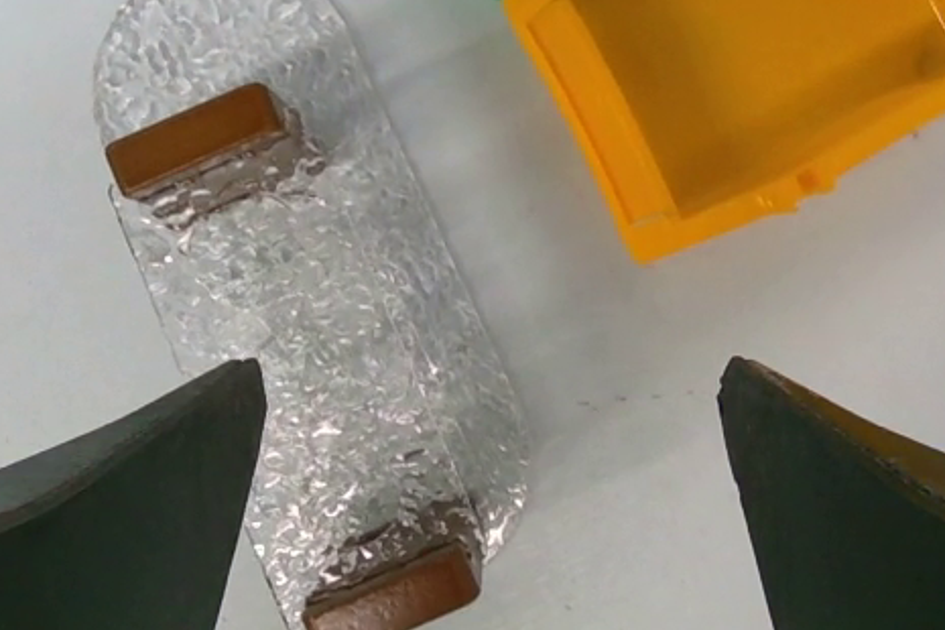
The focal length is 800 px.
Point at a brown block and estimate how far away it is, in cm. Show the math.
Pixel: (232, 122)
Opposite edges: (114, 176), (273, 105)
Size in pixels = sqrt((273 - 114)^2 + (176 - 105)^2) = 174 px
Actual size: about 5.9 cm
Distance from the camera = focal length * actual size / size in pixels = 800 * 5.9 / 174 = 27.1 cm
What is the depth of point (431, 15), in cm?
35.3
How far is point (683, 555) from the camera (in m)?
0.35
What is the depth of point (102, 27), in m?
0.36
